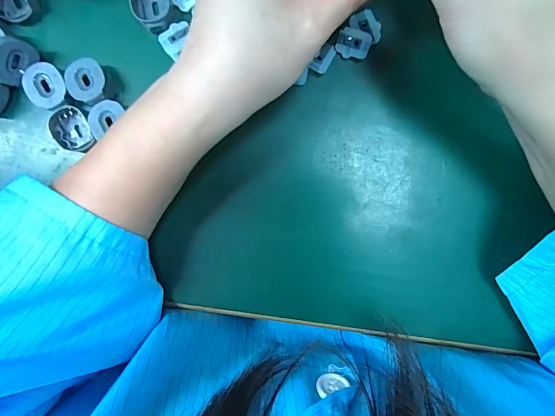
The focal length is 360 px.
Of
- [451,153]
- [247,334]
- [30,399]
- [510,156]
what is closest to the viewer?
[30,399]

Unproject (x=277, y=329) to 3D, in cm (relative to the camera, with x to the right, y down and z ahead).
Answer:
(0.1, 9.2, 27.6)

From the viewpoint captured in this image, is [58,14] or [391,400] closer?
[391,400]

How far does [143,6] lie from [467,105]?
0.727 feet

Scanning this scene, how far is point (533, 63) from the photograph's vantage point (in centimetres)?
14.5

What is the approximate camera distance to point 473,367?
209mm

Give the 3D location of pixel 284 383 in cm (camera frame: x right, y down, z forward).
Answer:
(0.4, 9.6, 20.0)

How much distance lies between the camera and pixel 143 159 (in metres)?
0.177

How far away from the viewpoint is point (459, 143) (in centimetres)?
23.9

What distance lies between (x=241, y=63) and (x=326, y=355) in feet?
0.581

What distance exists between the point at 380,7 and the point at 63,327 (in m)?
0.267

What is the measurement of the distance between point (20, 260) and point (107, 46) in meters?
0.153

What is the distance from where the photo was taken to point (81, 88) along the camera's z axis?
0.774ft

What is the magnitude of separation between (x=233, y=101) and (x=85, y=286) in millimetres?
122

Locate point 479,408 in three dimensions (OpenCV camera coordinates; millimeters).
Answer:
(104, 103, 182)

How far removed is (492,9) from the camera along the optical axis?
14.2cm

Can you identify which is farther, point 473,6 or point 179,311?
point 179,311

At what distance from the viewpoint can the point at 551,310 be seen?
0.693 ft

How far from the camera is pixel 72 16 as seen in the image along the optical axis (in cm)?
25.1

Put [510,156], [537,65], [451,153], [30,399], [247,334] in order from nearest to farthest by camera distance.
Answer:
1. [537,65]
2. [30,399]
3. [510,156]
4. [451,153]
5. [247,334]

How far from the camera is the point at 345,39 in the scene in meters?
0.233

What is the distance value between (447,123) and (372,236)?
0.095m
